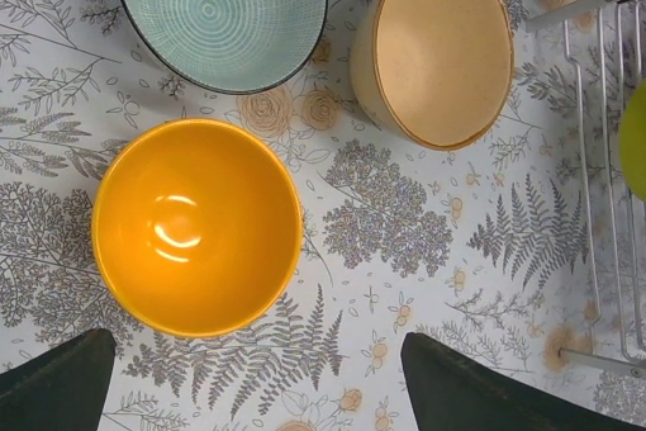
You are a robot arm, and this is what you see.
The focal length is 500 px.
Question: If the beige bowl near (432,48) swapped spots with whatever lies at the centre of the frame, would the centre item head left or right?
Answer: right

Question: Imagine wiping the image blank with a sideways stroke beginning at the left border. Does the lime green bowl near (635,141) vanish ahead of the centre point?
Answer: no

